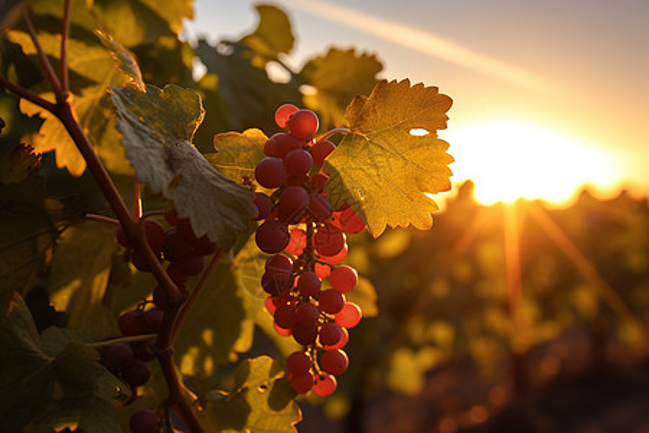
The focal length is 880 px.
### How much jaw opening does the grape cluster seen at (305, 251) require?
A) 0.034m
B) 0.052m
B) 0.052m

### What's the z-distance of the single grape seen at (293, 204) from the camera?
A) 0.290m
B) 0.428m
B) 0.428m

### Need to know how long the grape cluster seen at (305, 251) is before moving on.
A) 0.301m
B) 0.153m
B) 0.153m

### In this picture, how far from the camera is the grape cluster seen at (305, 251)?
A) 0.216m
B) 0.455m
B) 0.455m

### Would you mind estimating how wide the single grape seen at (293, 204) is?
0.019m

